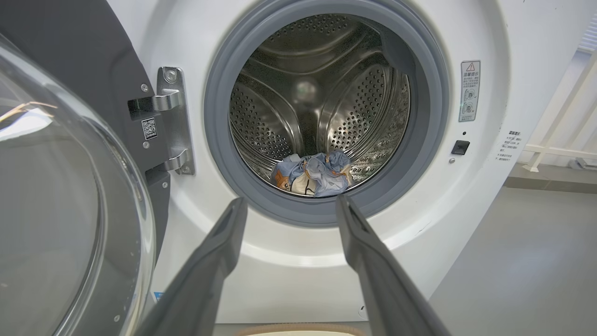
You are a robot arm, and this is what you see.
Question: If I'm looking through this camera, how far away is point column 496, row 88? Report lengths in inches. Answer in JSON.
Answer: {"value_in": 10.7}

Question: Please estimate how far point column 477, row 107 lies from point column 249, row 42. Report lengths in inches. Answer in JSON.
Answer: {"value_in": 11.5}

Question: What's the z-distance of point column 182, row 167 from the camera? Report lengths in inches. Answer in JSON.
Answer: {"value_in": 11.6}

